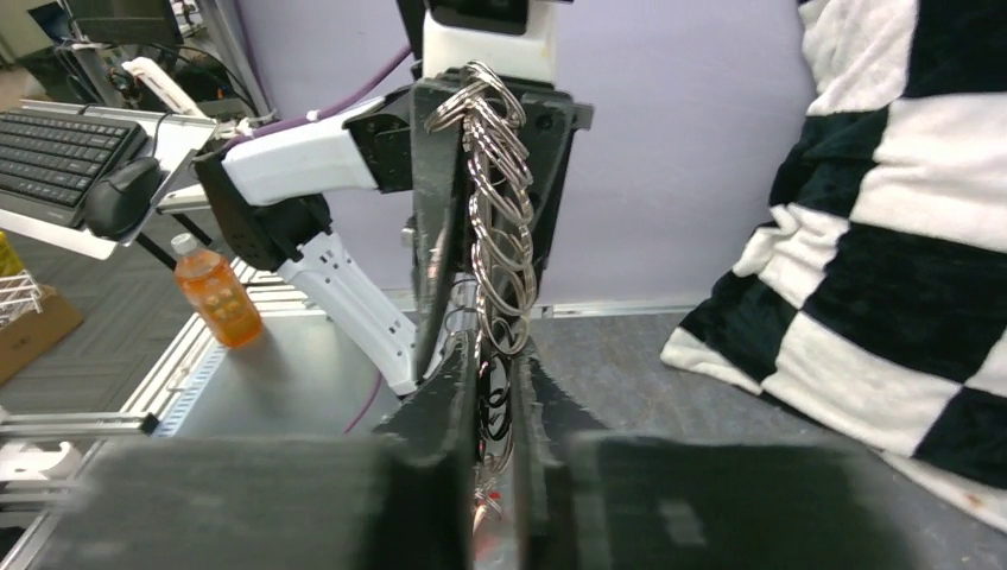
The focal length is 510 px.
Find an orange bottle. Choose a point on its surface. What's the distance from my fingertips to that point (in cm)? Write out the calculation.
Where the fingertips would meet: pixel (495, 344), depth: about 15.0 cm
Orange bottle: pixel (204, 276), depth: about 78.7 cm
Ahead = object depth - fingertip depth = 78.7 - 15.0 = 63.7 cm
Right of the fingertips: about -45.5 cm
Down from the fingertips: about -3.3 cm
Total distance = sqrt(ahead^2 + right^2 + down^2) = sqrt(63.7^2 + (-45.5)^2 + (-3.3)^2) = 78.4 cm
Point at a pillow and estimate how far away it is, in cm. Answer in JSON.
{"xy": [848, 323], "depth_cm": 55.5}
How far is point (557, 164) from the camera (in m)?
0.225
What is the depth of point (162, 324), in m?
2.211
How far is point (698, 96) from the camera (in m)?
0.671
